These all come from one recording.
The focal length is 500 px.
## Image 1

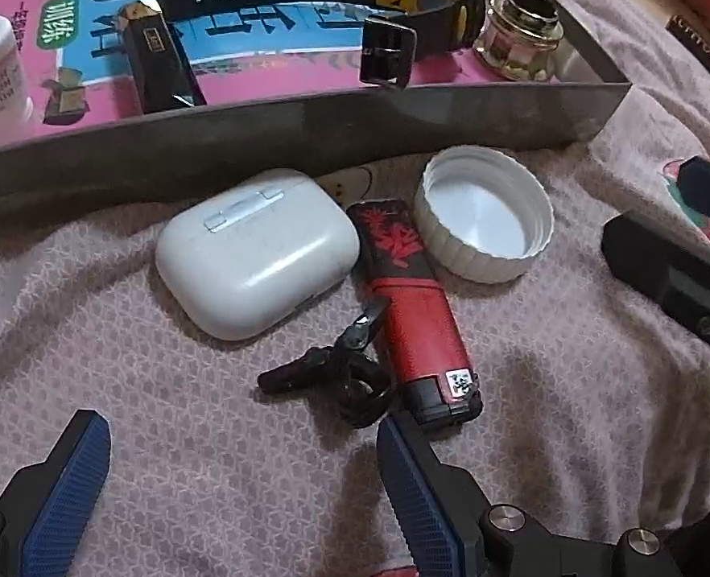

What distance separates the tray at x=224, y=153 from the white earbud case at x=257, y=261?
3.6 cm
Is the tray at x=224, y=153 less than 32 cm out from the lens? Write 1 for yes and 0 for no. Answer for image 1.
1
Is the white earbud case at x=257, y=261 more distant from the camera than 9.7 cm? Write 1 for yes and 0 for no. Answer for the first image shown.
1
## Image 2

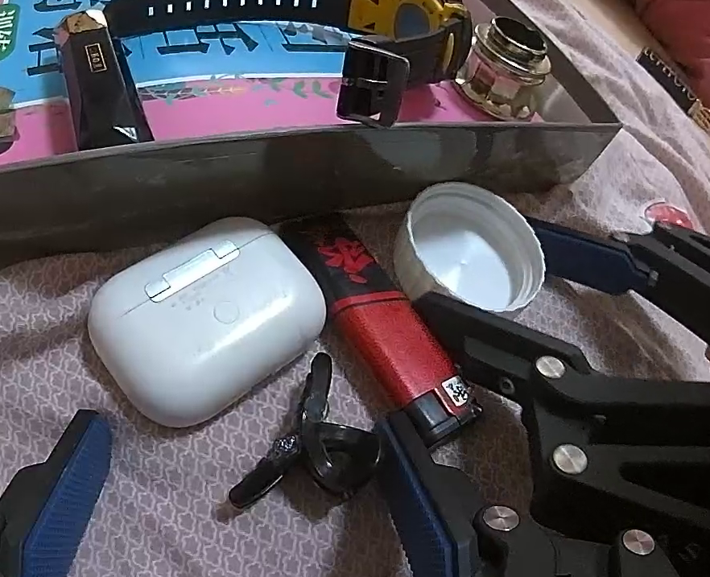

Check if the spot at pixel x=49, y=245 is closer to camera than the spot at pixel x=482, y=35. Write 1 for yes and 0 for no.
1
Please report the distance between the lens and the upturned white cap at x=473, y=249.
16.5 cm
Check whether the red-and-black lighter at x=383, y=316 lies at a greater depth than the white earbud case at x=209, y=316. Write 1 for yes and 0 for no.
1
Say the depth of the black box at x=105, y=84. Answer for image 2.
11.7 cm
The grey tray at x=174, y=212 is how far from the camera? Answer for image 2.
12.3 cm
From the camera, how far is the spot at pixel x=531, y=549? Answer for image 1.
7.3 cm
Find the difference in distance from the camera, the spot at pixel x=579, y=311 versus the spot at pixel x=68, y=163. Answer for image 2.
8.3 cm
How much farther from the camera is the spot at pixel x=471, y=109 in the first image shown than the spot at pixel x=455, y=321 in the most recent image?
2.8 cm
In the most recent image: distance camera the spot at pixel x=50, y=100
13.5 cm
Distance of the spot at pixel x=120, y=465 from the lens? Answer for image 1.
11.4 cm
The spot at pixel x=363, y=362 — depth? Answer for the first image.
12.8 cm
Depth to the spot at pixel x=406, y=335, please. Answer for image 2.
13.6 cm
